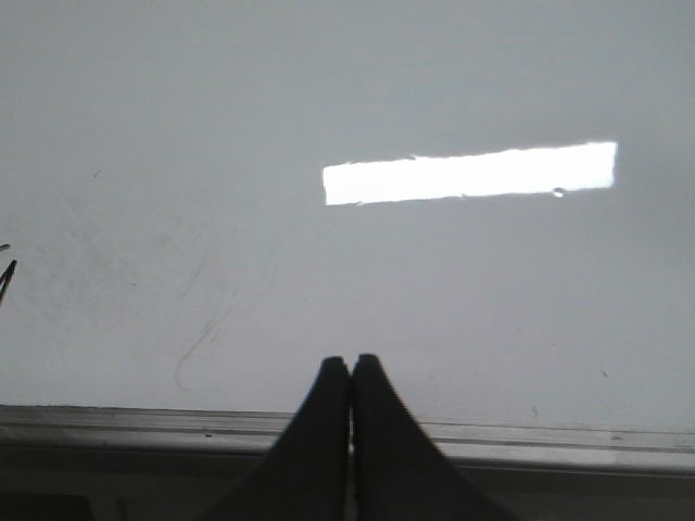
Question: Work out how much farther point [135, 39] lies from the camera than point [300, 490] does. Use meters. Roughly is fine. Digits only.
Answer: 0.30

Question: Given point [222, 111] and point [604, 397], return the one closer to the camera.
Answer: point [604, 397]

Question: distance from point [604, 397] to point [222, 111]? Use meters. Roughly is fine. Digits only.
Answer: 0.27

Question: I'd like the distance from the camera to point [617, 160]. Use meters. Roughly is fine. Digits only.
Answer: 0.29

